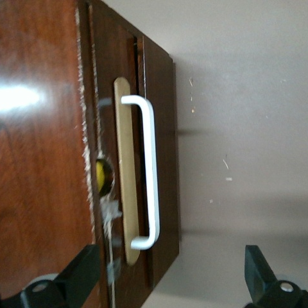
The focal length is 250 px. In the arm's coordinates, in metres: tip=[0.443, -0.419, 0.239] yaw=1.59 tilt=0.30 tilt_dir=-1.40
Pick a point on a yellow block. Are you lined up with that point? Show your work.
Yellow block: at (101, 176)
Where the gripper would land: (227, 175)
Offset right in the picture: about -0.088 m
Offset up in the picture: about 0.036 m
Picture right, in the arm's axes = (cos(yaw), sin(yaw)) = (cos(1.59), sin(1.59)) = (-0.019, 1.000)
Picture up, in the arm's axes = (-sin(yaw), cos(yaw)) = (-1.000, -0.019)
Move = offset right * picture right + offset up * picture up = -0.088 * (-0.019, 1.000) + 0.036 * (-1.000, -0.019) = (-0.034, -0.089) m
New position = tip + move = (0.443, -0.419) + (-0.034, -0.089) = (0.409, -0.508) m
Distance to move = sqrt((-0.034)^2 + (-0.089)^2) = 0.095 m
Lined up (within 0.02 m)? 0.095 >= 0.02, so no
